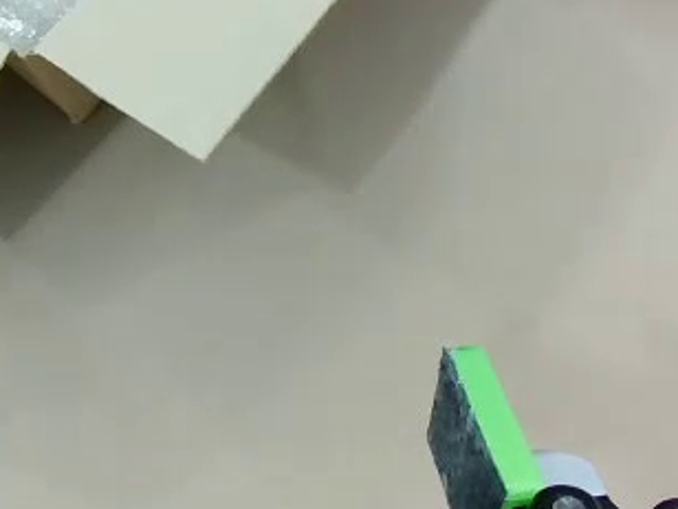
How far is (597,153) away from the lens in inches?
19.00

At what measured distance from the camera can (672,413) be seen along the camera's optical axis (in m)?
0.450

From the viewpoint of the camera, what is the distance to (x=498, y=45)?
49.7 centimetres

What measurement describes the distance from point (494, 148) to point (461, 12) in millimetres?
95

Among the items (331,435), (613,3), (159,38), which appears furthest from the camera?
(613,3)

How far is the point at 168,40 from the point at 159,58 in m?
0.011

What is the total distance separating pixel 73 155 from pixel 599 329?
1.117 feet

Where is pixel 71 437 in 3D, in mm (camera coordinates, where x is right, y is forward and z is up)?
(-155, 447, -111)

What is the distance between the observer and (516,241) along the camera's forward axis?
47.1 cm

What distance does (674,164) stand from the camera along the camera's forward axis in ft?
1.580

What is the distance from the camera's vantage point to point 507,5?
50.4 centimetres

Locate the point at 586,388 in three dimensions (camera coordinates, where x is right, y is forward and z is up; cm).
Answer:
(14.6, 45.3, -8.0)

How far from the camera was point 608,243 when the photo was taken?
47.1cm

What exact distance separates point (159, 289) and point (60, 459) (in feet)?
0.389

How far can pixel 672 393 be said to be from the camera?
0.452m

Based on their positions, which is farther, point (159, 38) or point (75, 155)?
point (75, 155)

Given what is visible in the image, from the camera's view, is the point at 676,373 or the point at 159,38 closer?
the point at 159,38

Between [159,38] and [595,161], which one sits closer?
[159,38]

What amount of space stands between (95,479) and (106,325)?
0.093 metres

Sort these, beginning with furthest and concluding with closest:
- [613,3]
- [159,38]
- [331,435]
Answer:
[613,3] → [331,435] → [159,38]

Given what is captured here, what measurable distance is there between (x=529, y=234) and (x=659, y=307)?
0.307 ft

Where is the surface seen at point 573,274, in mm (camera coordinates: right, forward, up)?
(141, 467, -14)

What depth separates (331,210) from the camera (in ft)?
1.559
